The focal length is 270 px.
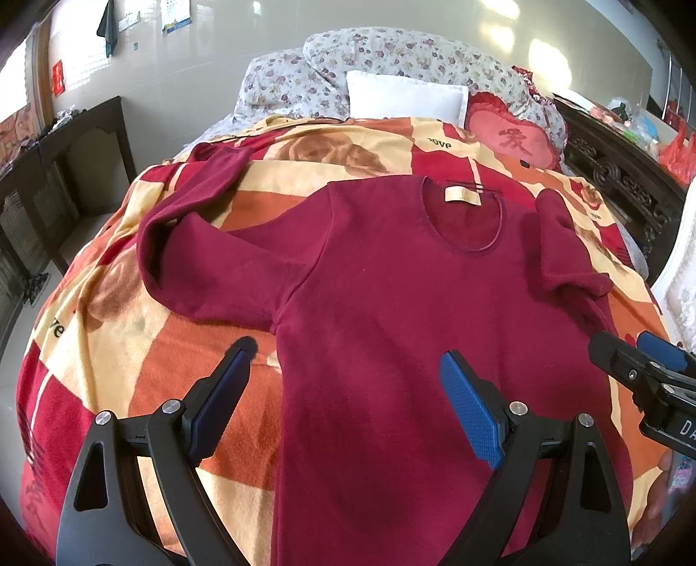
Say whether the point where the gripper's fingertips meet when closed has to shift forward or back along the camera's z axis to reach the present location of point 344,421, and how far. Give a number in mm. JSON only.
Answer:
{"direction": "forward", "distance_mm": 41}

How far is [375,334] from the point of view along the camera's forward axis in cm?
21.7

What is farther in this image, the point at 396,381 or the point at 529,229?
the point at 529,229

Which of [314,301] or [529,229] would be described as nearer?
[314,301]

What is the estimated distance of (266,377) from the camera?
201mm

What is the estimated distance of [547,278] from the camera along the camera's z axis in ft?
0.72

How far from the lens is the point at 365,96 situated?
0.70 meters

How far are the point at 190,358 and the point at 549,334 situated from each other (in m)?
0.35

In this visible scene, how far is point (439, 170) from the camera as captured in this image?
1.473ft

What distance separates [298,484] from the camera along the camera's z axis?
141 millimetres

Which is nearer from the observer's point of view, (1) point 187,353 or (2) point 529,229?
(1) point 187,353

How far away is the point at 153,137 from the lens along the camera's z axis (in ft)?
3.63

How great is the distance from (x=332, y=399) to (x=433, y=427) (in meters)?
0.08

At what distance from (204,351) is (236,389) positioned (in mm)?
137

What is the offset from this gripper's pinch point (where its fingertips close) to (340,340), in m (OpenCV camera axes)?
(-0.002, 0.009, 0.077)

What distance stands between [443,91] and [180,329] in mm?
962

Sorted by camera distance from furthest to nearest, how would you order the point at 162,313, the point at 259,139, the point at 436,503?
the point at 259,139 > the point at 162,313 > the point at 436,503

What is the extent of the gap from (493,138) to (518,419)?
94.8 cm

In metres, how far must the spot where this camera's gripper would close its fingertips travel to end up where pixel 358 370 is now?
0.07

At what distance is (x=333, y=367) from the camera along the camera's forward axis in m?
0.19

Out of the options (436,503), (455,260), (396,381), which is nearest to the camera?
(436,503)

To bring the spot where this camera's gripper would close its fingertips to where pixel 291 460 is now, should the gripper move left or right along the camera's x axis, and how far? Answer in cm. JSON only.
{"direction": "left", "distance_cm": 3.6}

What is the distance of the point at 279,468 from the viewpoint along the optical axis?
5.89 inches

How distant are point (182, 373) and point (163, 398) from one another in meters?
0.03

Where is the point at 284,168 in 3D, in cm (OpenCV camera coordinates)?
(-8.1, -15.7, 33.2)

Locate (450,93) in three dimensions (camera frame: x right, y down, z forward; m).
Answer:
(0.360, -0.643, 0.681)

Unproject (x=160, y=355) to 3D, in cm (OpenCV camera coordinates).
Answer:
(-16.7, 6.4, 19.6)
